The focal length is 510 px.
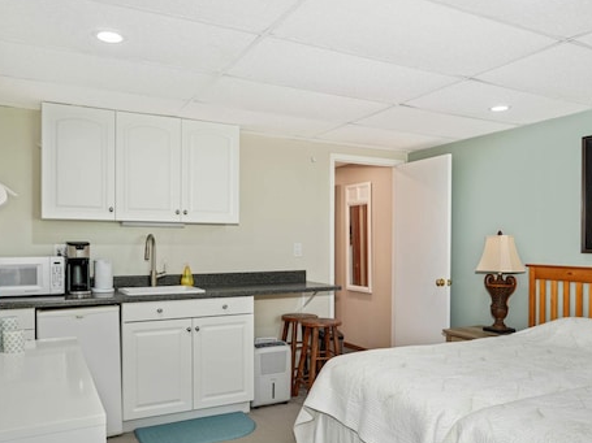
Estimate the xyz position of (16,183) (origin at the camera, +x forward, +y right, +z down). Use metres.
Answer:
(3.60, -1.95, -0.26)

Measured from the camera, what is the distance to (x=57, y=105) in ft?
11.4

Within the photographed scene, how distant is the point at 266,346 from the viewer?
158 inches

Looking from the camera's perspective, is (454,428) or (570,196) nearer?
(454,428)

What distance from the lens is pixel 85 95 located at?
10.8ft

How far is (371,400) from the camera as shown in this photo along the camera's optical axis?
235 cm

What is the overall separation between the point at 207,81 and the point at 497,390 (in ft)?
7.31

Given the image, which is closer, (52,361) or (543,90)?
(52,361)

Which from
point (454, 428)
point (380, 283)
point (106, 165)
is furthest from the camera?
point (380, 283)

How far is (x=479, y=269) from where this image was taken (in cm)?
393

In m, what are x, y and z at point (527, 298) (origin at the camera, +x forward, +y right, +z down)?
(3.93, 1.81, 0.60)

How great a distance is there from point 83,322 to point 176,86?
5.24 feet

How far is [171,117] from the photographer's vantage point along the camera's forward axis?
12.6ft

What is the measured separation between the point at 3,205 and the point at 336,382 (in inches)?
102

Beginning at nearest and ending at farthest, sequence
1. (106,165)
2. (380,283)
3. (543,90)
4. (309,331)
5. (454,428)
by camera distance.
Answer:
1. (454,428)
2. (543,90)
3. (106,165)
4. (309,331)
5. (380,283)

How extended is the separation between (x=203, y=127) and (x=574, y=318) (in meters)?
2.94

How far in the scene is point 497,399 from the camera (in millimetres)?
2069

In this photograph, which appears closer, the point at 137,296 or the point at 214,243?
the point at 137,296

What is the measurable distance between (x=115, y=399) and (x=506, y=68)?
10.2 ft

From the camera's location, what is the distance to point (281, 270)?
459cm

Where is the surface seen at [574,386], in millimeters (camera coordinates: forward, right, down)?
(2288, 1276, 758)

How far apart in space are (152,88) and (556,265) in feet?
10.0

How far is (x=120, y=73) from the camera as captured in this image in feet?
9.40
